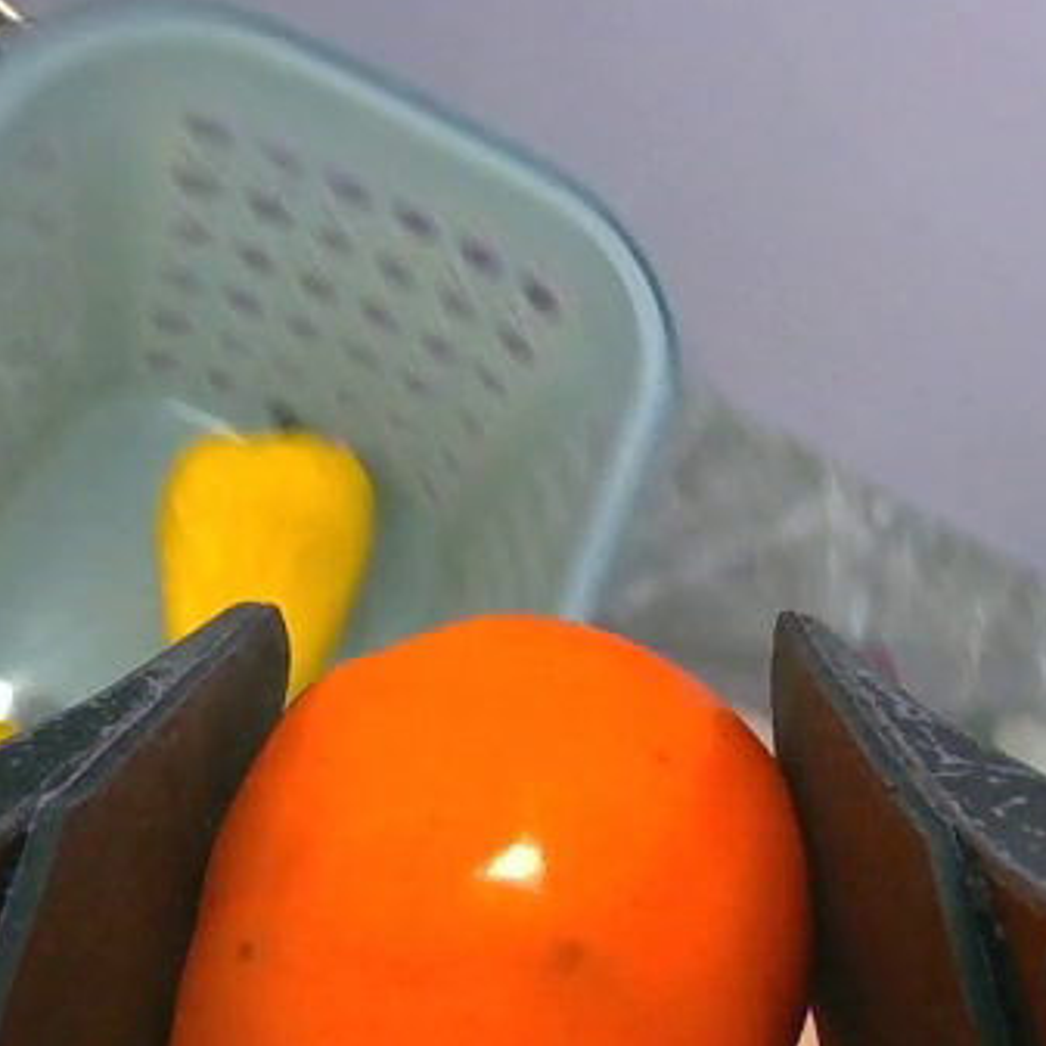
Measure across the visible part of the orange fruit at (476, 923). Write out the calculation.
Actual size ≈ 5.4 cm
Edge pixels: (200, 923), (808, 923)
Size in pixels = 808 - 200 = 608 px
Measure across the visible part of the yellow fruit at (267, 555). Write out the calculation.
Actual size ≈ 6.4 cm
Edge pixels: (164, 526), (361, 582)
Size in pixels = √((361 - 164)² + (582 - 526)²) = 205 px
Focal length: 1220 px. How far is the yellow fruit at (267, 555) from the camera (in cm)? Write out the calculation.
Distance = focal length × actual size / size in pixels = 1220 × 6.4 / 205 = 38.1 cm
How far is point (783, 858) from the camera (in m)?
0.11
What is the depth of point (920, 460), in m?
0.56
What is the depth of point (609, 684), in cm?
11.2
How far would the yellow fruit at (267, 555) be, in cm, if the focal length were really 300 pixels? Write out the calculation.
Distance = focal length × actual size / size in pixels = 300 × 6.4 / 205 = 9.4 cm
